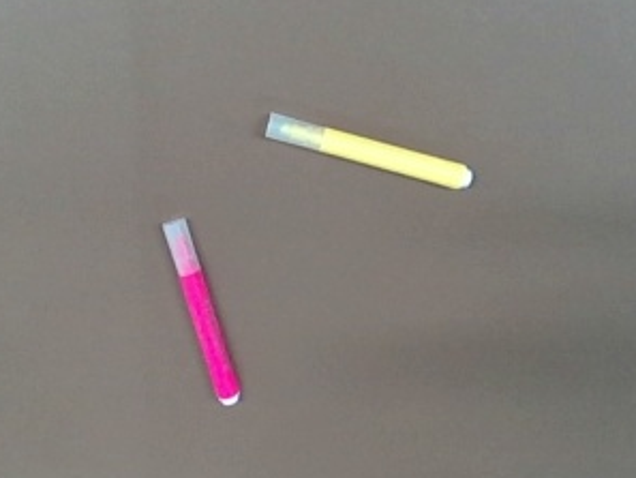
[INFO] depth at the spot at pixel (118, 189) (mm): 526
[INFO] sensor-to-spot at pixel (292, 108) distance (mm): 520
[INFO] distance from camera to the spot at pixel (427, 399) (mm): 576
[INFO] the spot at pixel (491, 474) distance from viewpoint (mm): 595
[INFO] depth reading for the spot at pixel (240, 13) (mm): 503
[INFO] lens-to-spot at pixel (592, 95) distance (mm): 529
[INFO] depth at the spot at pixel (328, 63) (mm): 514
